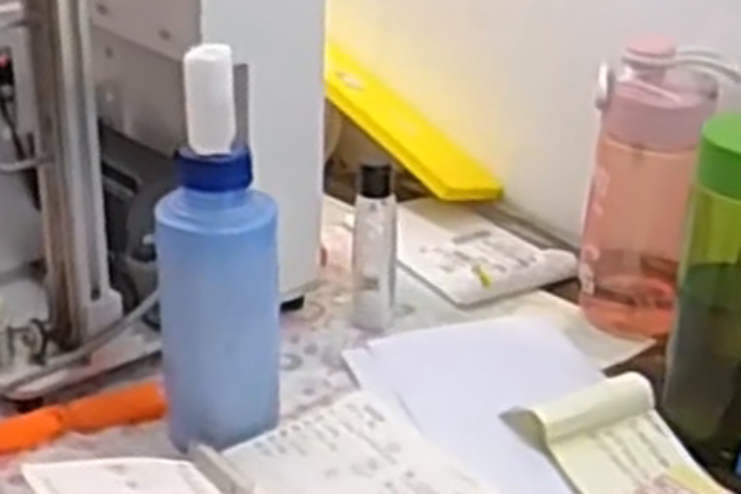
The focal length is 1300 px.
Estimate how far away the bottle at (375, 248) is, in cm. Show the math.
Endpoints: (375, 162), (373, 334)
Physical size: about 11.6 cm
Apparent size = sqrt((375 - 373)^2 + (334 - 162)^2) = 172 px
Depth = focal length * physical size / apparent size = 1300 * 11.6 / 172 = 87.7 cm
